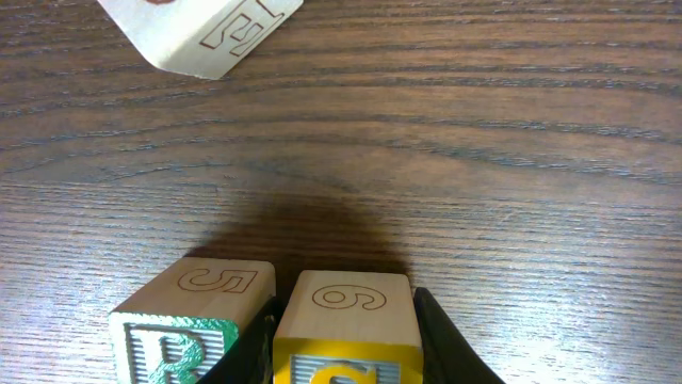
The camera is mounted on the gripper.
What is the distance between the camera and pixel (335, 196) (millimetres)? It's about 98 millimetres away.
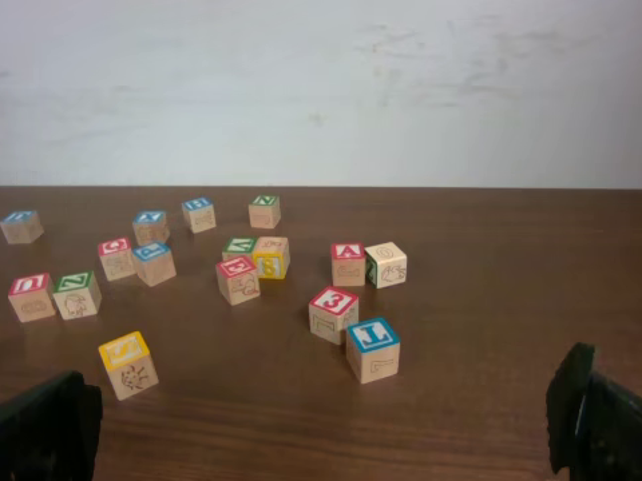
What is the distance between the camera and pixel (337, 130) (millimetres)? It's about 587 millimetres away.
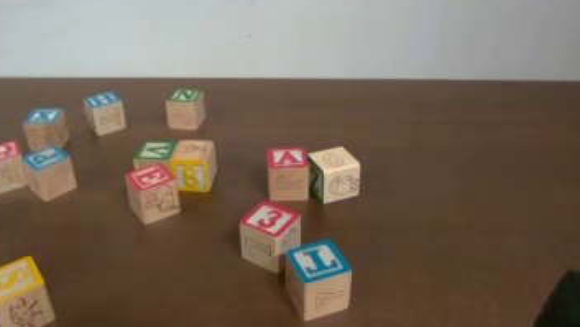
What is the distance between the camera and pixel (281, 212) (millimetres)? It's about 355 millimetres away.
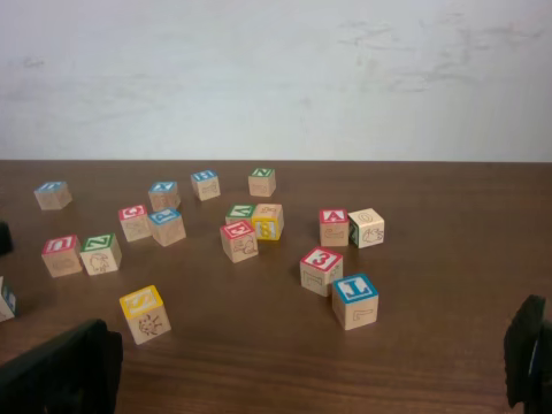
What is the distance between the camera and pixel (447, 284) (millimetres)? It's about 345 millimetres away.
